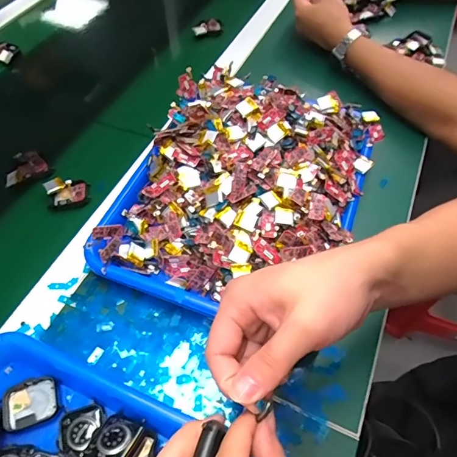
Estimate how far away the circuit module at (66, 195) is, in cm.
47.8
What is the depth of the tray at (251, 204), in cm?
44.4
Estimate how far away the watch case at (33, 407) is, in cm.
33.4
